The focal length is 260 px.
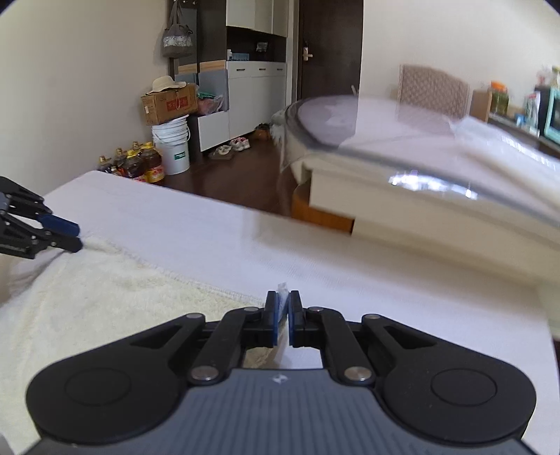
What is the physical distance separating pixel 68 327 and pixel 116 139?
6.398 feet

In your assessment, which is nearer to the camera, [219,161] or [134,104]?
[134,104]

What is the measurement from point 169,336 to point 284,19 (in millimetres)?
3384

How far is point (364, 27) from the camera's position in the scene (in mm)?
1133

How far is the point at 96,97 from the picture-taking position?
4.223 feet

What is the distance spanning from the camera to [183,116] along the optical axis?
1782mm

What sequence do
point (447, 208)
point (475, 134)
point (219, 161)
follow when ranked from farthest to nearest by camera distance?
point (219, 161), point (475, 134), point (447, 208)

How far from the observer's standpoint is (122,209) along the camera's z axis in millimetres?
307

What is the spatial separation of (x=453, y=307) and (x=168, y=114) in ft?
6.650

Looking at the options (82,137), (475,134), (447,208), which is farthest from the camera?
(82,137)

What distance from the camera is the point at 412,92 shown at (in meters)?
1.122

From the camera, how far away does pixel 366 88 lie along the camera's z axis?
4.464ft

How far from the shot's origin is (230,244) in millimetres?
252

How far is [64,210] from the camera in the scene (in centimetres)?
31.0

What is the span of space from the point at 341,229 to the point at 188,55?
242.4cm

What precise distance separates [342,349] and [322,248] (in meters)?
0.184

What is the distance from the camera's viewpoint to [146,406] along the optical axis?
0.138 ft

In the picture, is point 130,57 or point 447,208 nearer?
point 447,208

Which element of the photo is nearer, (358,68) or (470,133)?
(470,133)

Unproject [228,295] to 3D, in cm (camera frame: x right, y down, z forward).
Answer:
(-4.1, 4.5, 19.8)

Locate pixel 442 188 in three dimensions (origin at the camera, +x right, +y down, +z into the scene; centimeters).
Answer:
(13.0, -4.0, 17.7)

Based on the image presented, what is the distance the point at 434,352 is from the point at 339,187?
0.188 metres

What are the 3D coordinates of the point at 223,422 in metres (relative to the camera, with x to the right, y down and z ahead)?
(-0.012, 0.037, 0.042)
